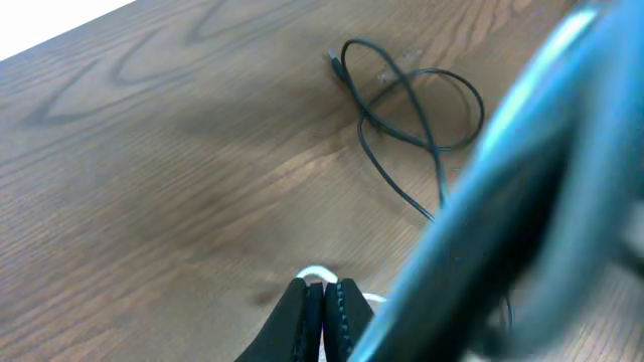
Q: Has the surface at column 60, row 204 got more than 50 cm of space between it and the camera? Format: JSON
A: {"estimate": false}
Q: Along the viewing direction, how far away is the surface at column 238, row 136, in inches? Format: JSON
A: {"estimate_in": 14.6}
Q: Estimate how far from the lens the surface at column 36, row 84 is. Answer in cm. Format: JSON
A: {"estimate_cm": 37.3}
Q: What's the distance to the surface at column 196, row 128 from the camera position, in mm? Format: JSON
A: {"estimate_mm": 370}
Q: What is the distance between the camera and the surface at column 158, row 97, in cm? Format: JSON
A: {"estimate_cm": 38.1}
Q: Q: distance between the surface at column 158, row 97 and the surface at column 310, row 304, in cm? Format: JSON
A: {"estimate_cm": 37.9}
